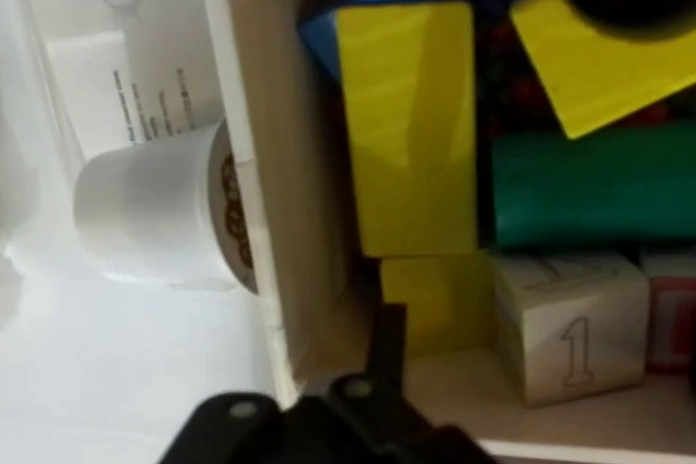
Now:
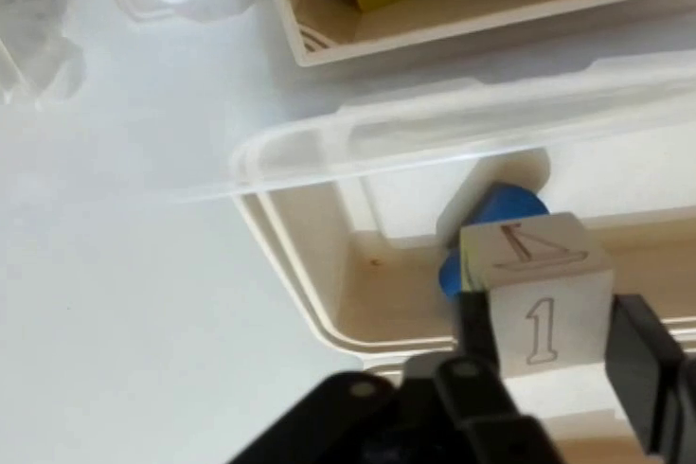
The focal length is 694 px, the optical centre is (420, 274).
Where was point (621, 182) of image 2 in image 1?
out of view
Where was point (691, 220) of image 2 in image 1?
out of view
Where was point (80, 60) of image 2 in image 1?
[16, 292]
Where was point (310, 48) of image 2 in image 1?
hidden
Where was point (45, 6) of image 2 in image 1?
out of view
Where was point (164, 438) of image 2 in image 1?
out of view
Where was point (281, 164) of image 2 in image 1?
out of view
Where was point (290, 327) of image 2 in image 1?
out of view
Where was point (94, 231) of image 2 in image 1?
out of view
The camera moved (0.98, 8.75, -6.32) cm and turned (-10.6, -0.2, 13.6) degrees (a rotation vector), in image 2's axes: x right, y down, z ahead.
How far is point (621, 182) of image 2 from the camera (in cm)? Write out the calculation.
In image 1: out of view, so can't triangulate
Depth by eye ≈ 34.2 cm
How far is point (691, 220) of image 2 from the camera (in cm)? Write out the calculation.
In image 1: out of view, so can't triangulate
Depth by eye ≈ 35.4 cm
